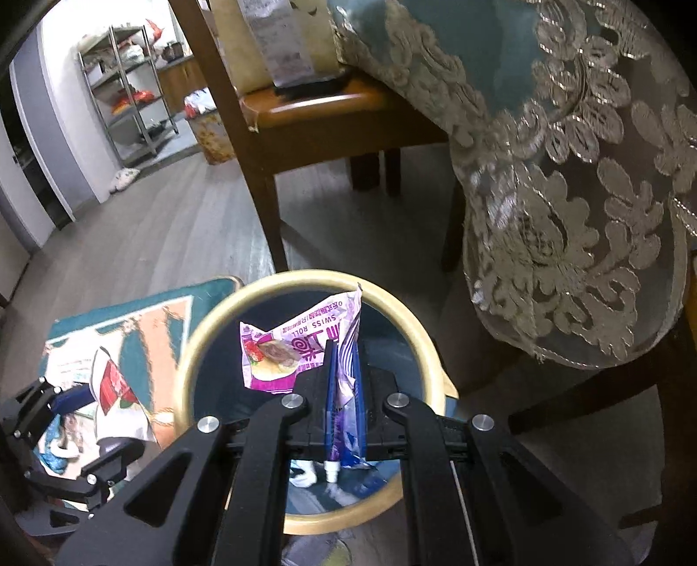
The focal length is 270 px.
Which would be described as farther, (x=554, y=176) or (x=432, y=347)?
(x=432, y=347)

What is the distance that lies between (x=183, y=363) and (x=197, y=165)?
1350 millimetres

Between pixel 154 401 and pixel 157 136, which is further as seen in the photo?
pixel 157 136

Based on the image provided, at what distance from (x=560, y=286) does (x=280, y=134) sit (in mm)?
309

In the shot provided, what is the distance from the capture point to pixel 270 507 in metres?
0.039

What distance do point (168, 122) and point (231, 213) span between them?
2031 millimetres

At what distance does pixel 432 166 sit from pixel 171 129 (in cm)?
229.7

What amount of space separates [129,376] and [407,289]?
55.5 centimetres

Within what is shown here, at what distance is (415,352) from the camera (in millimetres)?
234

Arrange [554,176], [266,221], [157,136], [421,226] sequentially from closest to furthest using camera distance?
[554,176] < [266,221] < [421,226] < [157,136]

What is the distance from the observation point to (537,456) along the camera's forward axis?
329mm

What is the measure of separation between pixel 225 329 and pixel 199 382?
6.8 cm

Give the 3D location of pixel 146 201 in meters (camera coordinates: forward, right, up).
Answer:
(1.050, -1.039, 0.422)

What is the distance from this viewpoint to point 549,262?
4.82 inches

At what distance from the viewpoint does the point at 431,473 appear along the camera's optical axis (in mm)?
49

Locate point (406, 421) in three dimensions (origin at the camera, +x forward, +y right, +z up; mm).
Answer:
(70, 17, -40)

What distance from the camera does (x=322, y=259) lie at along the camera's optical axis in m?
0.669

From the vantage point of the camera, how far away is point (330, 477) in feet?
1.064

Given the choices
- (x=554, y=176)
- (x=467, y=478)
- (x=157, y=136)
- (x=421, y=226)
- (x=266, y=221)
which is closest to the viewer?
(x=467, y=478)

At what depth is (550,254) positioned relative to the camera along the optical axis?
4.67 inches

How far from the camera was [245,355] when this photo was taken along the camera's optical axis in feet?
0.575

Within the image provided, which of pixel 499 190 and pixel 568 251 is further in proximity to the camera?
pixel 499 190

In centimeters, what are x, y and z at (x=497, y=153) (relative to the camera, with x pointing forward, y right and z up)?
(13.2, 9.1, 8.0)
